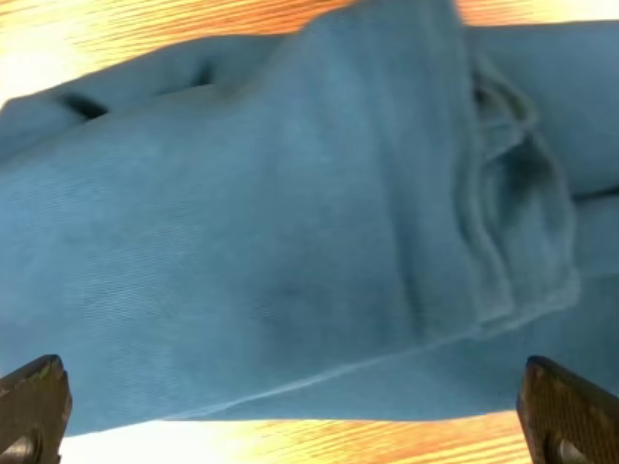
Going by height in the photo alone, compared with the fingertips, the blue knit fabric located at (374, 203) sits higher.
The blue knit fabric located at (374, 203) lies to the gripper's right.
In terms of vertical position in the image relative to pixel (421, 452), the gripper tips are further up.
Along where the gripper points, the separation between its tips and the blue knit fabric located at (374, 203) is 4 in.
